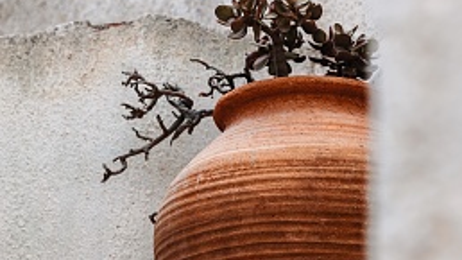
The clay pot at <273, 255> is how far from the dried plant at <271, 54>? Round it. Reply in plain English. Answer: A straight line from the dried plant at <271, 54> to the clay pot at <273, 255> would be 0.3m long.
